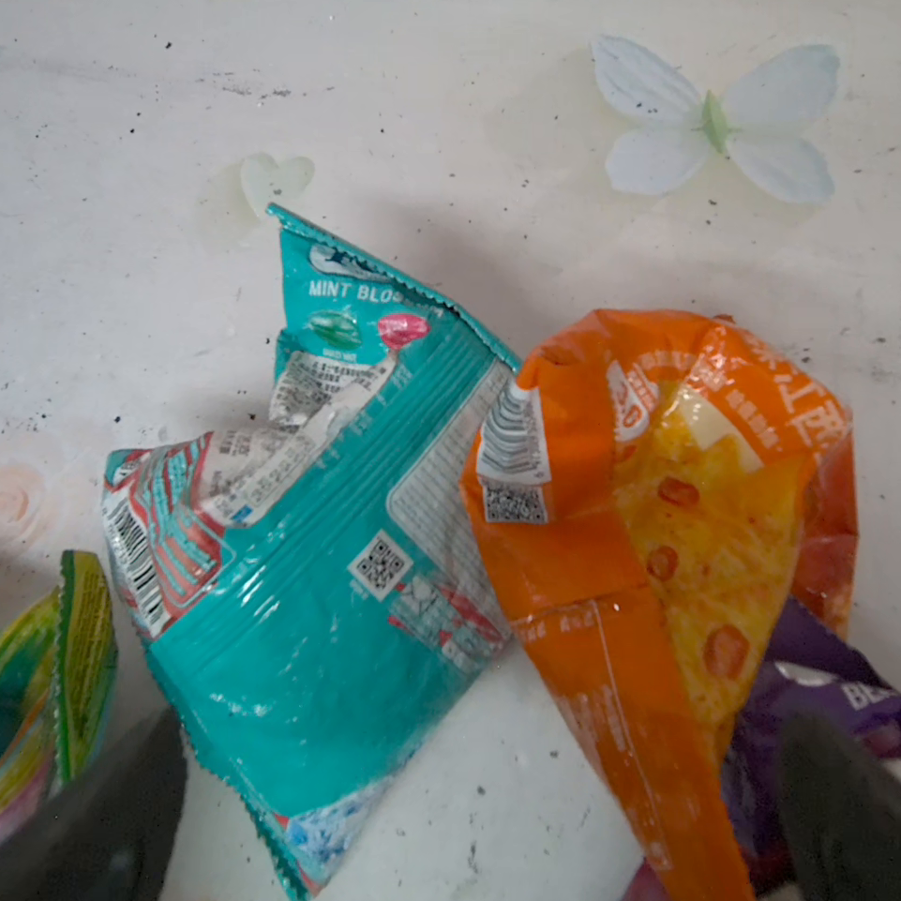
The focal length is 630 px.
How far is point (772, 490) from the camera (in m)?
0.136
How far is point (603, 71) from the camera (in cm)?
27.9
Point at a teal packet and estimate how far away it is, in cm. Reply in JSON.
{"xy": [294, 551], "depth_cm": 15.0}
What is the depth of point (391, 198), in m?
0.262
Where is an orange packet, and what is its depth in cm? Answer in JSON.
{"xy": [657, 485], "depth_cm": 15.4}
